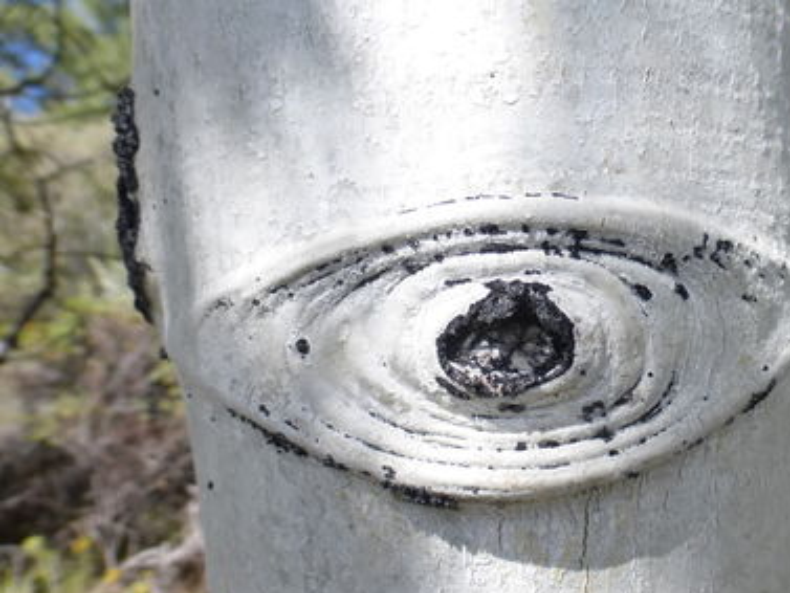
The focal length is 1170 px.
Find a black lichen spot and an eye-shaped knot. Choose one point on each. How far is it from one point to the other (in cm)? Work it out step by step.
Black lichen spot: pixel (128, 198), depth ≈ 39.3 cm
Eye-shaped knot: pixel (508, 344), depth ≈ 31.7 cm
Gap across the image ≈ 13.7 cm
Depth gap = 39.3 - 31.7 = 7.6 cm
Straight-line distance = √(gap across the image² + depth gap²) = √(13.7² + 7.6²) = 15.7 cm
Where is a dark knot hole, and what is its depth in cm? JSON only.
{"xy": [508, 342], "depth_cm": 31.7}
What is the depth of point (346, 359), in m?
0.32
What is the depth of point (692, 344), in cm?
32.6
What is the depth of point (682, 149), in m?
0.32
